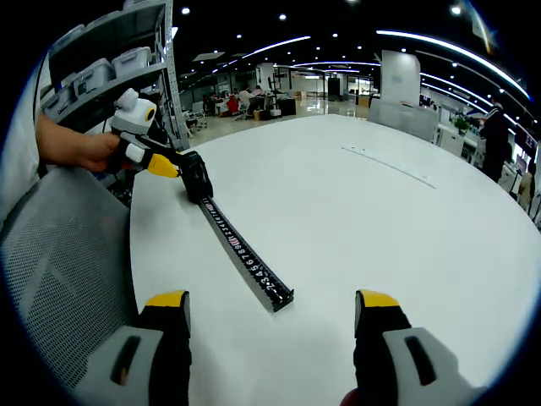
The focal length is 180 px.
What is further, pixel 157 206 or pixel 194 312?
pixel 157 206

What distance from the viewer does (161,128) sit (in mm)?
932

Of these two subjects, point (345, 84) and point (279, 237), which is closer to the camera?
point (279, 237)

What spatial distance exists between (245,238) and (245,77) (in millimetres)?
6738

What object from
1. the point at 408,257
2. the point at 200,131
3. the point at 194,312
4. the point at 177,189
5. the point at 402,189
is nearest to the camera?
the point at 194,312

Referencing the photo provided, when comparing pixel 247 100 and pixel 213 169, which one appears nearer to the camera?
pixel 213 169

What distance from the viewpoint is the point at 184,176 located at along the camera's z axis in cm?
29.5

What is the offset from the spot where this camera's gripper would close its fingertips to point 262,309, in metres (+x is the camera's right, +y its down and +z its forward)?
(-0.015, 0.038, 0.033)

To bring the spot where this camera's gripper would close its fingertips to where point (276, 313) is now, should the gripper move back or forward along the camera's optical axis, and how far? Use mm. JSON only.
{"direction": "forward", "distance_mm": 29}

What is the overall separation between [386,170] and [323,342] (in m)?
0.398

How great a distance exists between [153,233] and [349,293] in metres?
0.308

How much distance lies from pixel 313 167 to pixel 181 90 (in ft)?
21.472

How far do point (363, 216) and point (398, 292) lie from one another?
0.130 m

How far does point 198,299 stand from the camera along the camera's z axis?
0.168m

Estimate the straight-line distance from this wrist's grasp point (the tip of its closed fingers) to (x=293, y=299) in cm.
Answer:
5.2

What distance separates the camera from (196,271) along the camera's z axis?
0.650ft

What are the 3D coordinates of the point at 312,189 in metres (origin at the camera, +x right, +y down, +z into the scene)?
(0.070, -0.036, 0.317)

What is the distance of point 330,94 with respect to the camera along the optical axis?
204.48 inches

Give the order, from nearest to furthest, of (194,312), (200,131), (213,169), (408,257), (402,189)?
(194,312) → (408,257) → (402,189) → (213,169) → (200,131)

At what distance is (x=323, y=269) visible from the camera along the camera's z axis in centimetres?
19.0

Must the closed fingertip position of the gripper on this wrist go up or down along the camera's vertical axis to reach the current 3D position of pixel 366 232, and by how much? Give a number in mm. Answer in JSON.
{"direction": "up", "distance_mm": 30}

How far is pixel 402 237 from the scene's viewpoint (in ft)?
0.684

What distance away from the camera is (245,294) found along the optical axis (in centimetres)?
17.3

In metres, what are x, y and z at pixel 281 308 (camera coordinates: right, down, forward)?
(0.007, 0.097, 0.157)

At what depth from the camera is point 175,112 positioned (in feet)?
2.822

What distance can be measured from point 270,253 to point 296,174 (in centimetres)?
20.2

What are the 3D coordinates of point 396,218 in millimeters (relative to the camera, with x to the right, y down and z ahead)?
(196, 14, 239)
